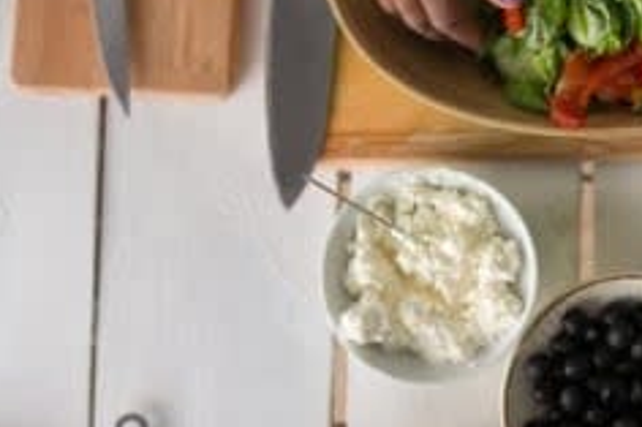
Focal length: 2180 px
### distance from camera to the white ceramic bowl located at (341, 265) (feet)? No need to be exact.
Around 5 ft.

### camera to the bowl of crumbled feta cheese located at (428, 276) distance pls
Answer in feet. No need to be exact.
Around 5 ft.

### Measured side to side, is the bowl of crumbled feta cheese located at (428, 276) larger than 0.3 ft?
Yep.

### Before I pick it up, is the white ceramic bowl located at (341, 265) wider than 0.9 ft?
Nope.

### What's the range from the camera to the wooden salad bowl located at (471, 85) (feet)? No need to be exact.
Around 5 ft.

